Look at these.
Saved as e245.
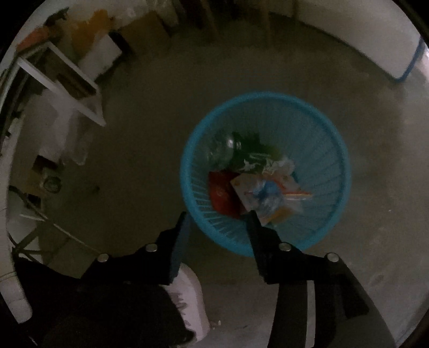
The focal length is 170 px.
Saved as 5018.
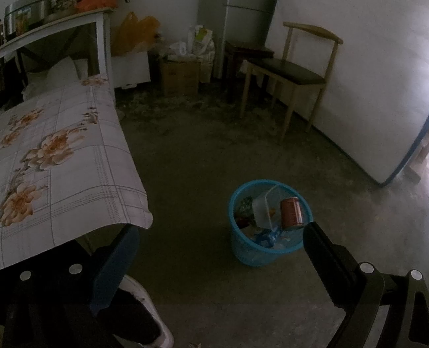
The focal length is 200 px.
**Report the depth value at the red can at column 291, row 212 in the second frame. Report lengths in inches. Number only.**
19.7

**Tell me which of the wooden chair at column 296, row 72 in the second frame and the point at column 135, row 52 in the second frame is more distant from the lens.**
point at column 135, row 52 in the second frame

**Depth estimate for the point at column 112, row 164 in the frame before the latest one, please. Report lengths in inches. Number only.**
15.3

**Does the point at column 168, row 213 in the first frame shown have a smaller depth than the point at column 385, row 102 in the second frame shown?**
yes

